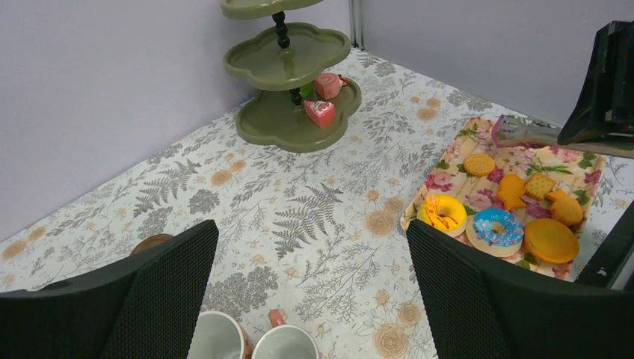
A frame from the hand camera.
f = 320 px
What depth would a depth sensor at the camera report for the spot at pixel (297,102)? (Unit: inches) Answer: 27.8 in.
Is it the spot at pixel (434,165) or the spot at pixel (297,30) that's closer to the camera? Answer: The spot at pixel (434,165).
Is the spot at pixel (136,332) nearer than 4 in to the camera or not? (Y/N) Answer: Y.
